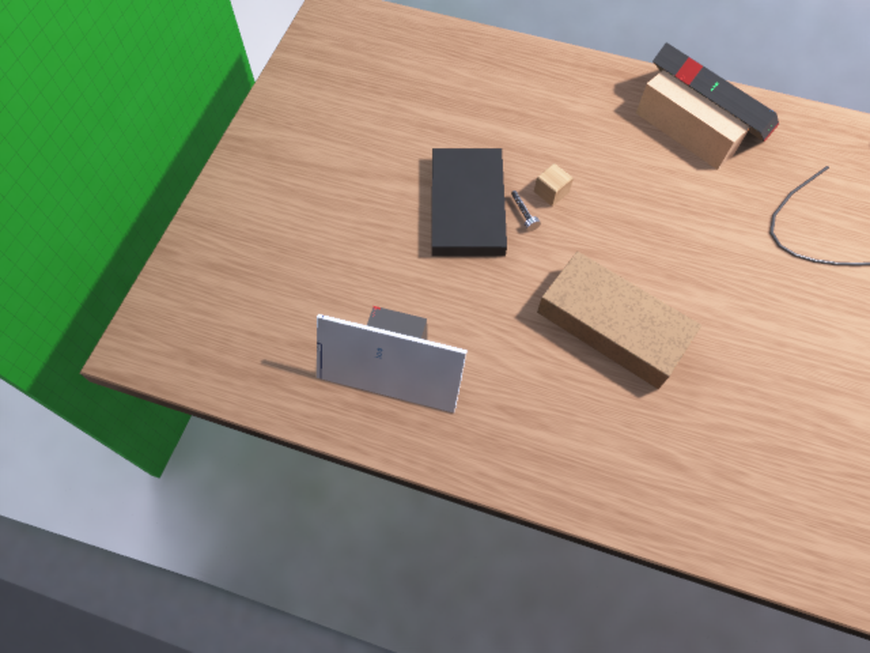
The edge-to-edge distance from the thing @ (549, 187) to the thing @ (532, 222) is 2.3 centimeters.
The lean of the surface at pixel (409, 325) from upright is 90°.
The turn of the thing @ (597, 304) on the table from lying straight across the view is 37°.
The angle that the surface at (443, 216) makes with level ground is 0°.
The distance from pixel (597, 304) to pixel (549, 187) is 17.0 centimeters.
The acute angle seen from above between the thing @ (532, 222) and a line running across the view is 67°.
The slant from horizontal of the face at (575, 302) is 0°.
